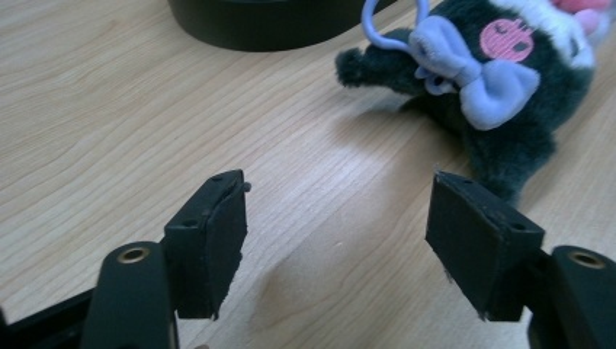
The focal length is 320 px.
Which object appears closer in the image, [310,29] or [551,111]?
[551,111]

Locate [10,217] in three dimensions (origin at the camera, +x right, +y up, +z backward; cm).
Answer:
(-12.9, -1.8, -13.6)

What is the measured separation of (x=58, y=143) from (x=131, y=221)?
68 mm

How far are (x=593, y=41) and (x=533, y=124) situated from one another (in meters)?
0.057

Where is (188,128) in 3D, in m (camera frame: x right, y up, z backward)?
(-0.061, 0.024, -0.161)

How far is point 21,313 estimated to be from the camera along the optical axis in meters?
0.114

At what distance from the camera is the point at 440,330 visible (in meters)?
0.106

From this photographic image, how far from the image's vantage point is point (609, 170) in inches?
5.48

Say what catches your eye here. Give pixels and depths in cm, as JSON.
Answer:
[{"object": "toy", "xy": [493, 87], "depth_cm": 11.5}]

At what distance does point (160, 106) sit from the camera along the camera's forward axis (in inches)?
6.71

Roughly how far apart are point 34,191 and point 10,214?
1.3cm

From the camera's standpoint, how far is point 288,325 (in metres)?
0.108

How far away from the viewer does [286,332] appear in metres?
0.107

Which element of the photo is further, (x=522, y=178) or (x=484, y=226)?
(x=522, y=178)

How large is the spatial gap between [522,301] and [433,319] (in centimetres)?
4.6

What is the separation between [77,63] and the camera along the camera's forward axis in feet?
0.639

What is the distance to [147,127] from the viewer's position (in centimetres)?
16.3
